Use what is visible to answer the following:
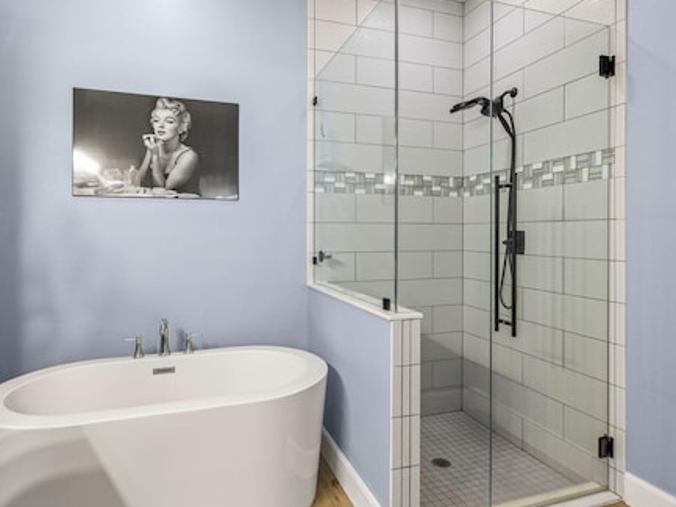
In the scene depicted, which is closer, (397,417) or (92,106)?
(397,417)

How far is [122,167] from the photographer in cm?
238

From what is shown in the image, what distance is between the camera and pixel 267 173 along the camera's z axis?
8.80 feet

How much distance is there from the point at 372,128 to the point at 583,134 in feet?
3.20

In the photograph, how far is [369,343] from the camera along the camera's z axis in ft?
6.45

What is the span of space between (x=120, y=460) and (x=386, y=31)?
6.61 ft

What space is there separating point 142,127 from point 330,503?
2.10 m

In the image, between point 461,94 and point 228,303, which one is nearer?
point 461,94

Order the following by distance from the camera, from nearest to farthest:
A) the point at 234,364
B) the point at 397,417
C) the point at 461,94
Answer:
1. the point at 397,417
2. the point at 461,94
3. the point at 234,364

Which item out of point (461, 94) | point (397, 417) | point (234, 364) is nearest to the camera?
point (397, 417)

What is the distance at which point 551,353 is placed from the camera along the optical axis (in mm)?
2219

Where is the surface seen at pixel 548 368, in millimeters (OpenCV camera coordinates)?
(1004, 548, 2224)

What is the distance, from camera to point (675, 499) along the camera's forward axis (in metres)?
1.88

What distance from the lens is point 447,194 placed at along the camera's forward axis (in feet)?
6.70

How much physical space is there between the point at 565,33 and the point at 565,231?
0.93 m

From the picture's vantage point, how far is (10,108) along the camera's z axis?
220 centimetres

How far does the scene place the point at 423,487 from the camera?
215 cm

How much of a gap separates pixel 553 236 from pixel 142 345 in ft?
7.18

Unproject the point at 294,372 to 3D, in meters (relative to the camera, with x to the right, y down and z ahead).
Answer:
(-0.23, 0.60, 2.35)

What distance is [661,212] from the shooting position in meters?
1.88

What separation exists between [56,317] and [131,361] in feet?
1.52

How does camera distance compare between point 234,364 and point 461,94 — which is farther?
point 234,364

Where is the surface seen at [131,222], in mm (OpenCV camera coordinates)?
(-1114, -171, 2431)
